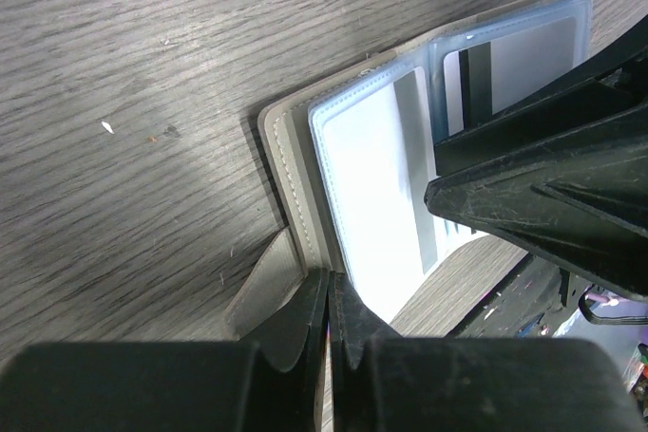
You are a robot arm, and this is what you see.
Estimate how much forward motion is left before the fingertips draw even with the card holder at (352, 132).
Approx. 2.5 centimeters
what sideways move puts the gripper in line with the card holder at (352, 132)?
Right 0.9 centimeters
